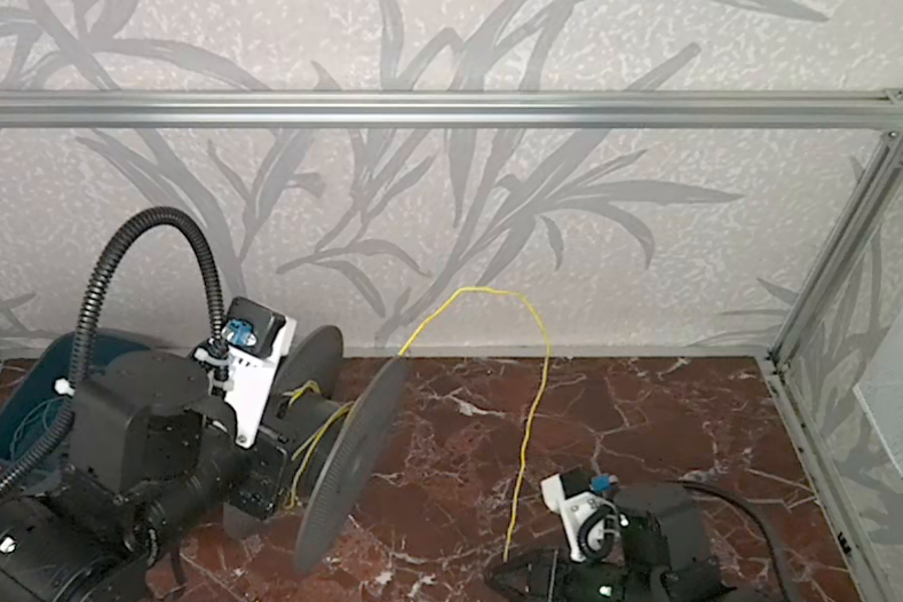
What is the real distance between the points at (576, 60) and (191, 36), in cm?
42.9
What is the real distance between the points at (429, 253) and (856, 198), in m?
0.54
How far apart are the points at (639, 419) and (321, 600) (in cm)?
51.8
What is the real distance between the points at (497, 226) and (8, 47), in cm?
62.3
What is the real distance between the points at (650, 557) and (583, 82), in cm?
58.1
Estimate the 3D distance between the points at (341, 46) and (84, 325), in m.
0.63
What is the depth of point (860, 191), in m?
1.06
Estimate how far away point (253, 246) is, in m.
1.14
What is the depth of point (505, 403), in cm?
118.2
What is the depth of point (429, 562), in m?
1.02
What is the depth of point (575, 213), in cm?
111.1
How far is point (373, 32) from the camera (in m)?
0.93
